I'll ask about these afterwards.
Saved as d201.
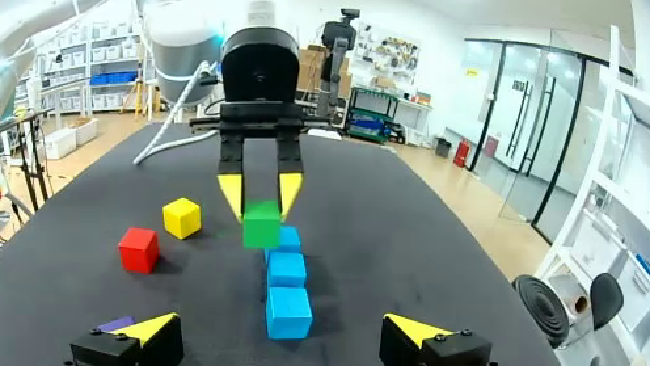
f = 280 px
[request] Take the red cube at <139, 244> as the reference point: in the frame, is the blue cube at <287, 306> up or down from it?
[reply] Down
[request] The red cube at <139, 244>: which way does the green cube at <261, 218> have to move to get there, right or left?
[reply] Left
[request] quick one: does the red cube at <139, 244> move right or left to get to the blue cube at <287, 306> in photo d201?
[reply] Right
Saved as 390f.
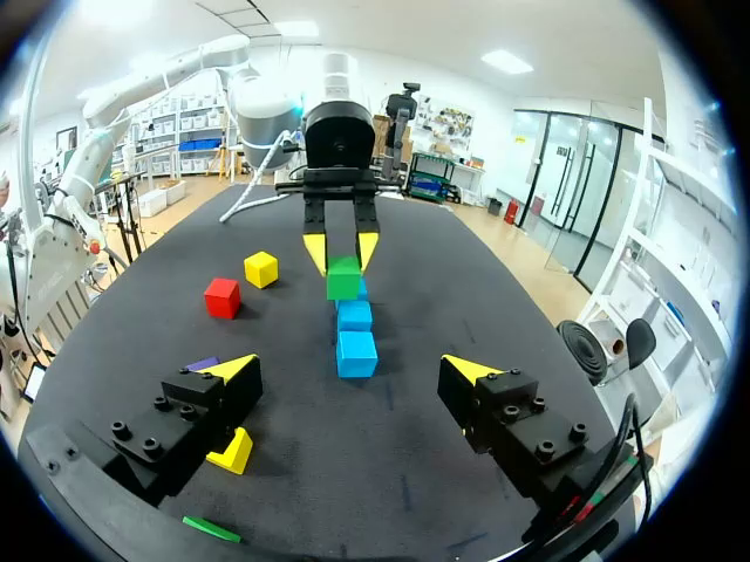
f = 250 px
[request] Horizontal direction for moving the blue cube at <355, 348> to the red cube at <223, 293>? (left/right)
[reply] Left
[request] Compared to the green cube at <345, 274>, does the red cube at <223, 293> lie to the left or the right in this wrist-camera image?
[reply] Left
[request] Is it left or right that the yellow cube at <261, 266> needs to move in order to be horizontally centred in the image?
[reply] Right
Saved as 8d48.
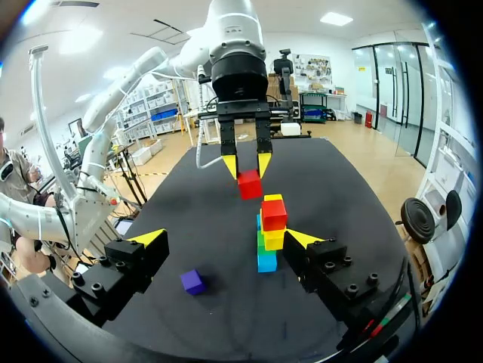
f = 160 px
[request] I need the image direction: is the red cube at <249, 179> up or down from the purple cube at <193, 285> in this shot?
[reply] Up
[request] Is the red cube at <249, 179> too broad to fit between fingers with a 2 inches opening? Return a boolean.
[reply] False
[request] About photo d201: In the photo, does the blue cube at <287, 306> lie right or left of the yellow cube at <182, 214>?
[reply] Right
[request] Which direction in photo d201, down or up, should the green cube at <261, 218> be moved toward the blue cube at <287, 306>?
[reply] Down
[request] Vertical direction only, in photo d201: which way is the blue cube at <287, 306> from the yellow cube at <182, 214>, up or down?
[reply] Down
